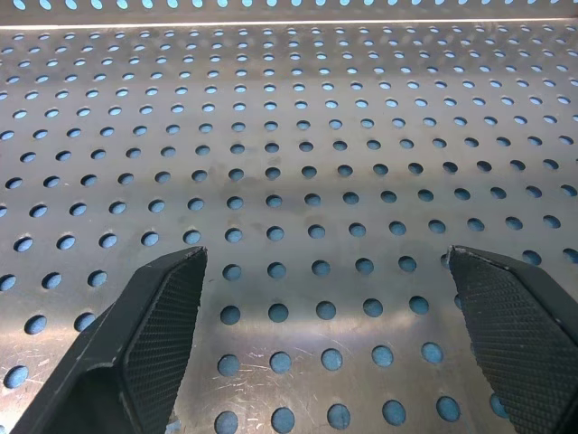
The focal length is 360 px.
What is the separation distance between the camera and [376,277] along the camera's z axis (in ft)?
0.40

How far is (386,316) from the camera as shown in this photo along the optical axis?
0.372 feet

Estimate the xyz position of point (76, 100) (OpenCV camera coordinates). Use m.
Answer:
(-0.106, -0.059, 0.181)

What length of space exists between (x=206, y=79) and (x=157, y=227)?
9.8 centimetres

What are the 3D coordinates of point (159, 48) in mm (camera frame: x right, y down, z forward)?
(-74, -100, 212)

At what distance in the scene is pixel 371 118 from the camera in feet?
0.57

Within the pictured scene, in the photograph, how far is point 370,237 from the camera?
0.13 m

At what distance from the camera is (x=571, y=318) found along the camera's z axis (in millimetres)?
63

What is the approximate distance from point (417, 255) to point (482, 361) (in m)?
0.05

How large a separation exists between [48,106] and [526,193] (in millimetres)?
226

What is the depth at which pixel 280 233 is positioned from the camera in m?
0.13

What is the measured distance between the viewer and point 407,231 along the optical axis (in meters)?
0.13

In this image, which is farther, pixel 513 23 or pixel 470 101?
pixel 513 23

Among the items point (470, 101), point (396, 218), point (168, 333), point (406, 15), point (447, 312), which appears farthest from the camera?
point (406, 15)

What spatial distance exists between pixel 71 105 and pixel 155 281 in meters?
0.15

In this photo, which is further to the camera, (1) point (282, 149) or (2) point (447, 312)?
(1) point (282, 149)

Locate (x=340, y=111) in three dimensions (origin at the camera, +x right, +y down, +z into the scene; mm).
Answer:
(28, -52, 176)

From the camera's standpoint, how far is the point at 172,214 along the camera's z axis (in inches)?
5.44

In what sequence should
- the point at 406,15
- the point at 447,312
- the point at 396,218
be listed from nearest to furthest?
the point at 447,312 < the point at 396,218 < the point at 406,15

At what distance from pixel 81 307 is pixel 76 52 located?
167 mm

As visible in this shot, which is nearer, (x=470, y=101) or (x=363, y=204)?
(x=363, y=204)

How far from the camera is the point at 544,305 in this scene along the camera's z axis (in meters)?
0.07

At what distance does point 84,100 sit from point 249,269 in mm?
132
